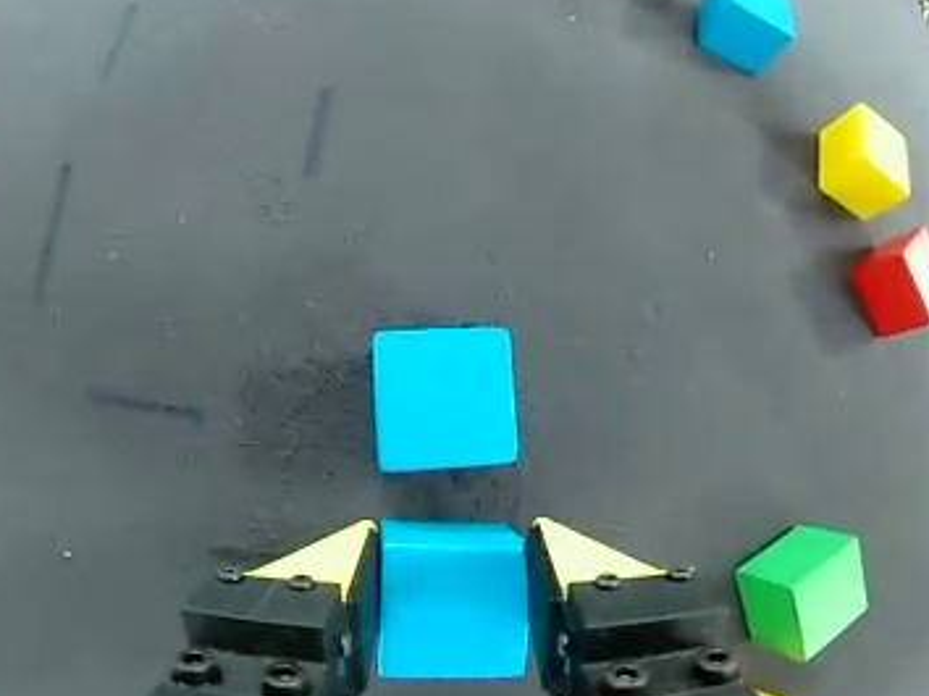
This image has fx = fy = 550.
**Question:** Which is horizontally closer to the left edge of the image, the green cube at (804, 581) or the blue cube at (442, 379)?
**Answer:** the blue cube

**Question:** In a horizontally flipped copy of this photo, is the blue cube at (442, 379) to the left or right of the yellow cube at (862, 148)?
**Answer:** right

**Question:** In a coordinate system for this image where y increases upward, would the blue cube at (442, 379) get a lower y value than the yellow cube at (862, 148)?
**Answer:** yes

**Question:** Sweeping a ruler's edge bottom-to-top across the picture, which object does it meet first, the yellow cube at (862, 148) or the green cube at (804, 581)?
**Answer:** the green cube

**Question:** Moving sideways, through which edge could the yellow cube at (862, 148) leave the frame after the shorter trip: right or left?
**Answer:** right

